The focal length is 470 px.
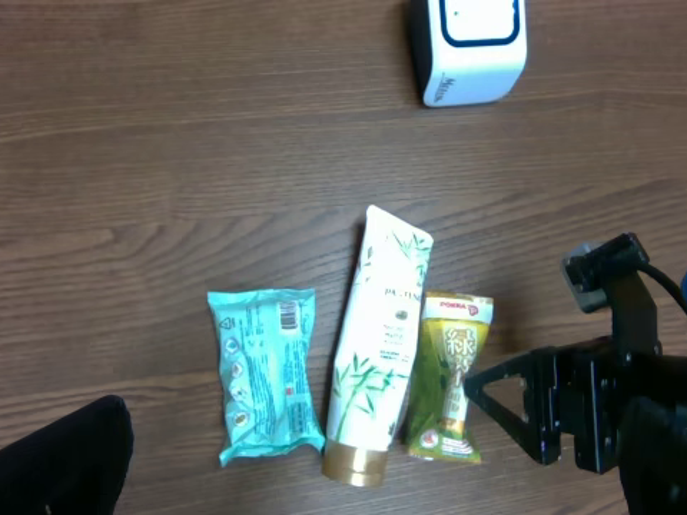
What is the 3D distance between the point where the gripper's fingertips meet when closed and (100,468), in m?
0.050

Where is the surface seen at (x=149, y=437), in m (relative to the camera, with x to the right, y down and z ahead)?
(-0.149, 0.139, 0.364)

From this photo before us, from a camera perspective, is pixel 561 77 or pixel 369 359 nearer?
pixel 369 359

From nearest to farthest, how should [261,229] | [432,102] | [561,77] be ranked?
1. [261,229]
2. [432,102]
3. [561,77]

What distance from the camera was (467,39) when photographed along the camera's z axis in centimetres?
38.9

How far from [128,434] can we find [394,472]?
326 mm

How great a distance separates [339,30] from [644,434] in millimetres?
454

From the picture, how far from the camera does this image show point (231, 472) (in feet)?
1.201

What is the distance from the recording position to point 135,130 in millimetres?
409

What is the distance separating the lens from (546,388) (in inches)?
10.39

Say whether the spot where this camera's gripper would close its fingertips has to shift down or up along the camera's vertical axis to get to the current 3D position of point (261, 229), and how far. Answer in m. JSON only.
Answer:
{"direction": "up", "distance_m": 0.058}

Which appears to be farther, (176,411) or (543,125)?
(543,125)

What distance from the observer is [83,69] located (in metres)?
0.414

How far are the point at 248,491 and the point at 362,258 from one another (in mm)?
204

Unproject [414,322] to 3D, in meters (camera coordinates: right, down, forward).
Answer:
(0.057, 0.052, 0.367)

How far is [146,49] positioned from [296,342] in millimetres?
296

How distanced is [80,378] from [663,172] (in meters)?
0.576

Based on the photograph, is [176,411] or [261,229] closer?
[176,411]

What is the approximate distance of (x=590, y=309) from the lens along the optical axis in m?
0.284

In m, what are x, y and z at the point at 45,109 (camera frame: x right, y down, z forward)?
(-0.252, -0.125, 0.403)

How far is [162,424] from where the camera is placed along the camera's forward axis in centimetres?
36.7

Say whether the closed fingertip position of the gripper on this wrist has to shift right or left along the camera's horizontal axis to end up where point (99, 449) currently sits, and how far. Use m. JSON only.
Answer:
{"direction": "left", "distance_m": 0.049}

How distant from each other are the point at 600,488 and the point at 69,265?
49.0 cm

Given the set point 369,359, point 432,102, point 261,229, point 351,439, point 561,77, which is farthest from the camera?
point 561,77

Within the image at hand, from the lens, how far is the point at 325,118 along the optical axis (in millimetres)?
432

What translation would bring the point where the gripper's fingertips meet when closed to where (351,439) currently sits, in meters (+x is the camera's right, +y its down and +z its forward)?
(0.002, 0.099, 0.244)

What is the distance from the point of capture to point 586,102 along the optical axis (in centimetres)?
47.0
